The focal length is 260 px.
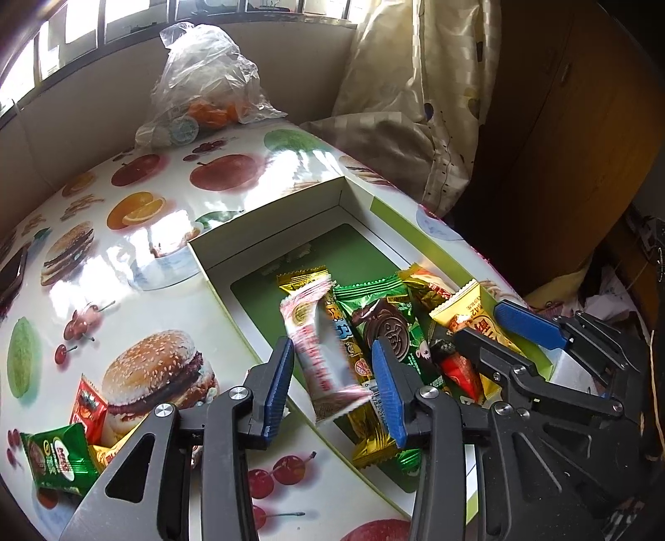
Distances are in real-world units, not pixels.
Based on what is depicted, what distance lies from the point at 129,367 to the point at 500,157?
88.4 centimetres

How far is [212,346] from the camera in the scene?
0.15 metres

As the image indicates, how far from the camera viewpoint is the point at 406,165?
20.07 inches

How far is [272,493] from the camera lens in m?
0.10

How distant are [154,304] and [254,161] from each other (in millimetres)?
208

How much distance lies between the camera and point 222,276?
178 mm

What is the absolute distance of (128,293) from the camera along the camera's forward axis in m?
0.16

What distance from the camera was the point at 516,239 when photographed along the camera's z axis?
71.3cm

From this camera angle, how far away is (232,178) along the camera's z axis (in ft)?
0.84

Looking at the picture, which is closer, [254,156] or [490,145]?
[254,156]

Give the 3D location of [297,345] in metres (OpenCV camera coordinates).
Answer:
(-0.016, 0.033, 0.123)

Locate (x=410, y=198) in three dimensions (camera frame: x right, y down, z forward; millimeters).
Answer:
(90, -92, 271)

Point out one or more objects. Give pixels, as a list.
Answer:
- clear plastic bag (204, 96)
- green packet (58, 458)
- red packet (89, 404)

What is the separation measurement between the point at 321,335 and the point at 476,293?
0.332 feet

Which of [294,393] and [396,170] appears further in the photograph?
[396,170]

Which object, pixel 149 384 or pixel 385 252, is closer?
pixel 149 384

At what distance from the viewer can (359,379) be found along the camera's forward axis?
0.12m

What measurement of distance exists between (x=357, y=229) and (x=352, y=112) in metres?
0.47
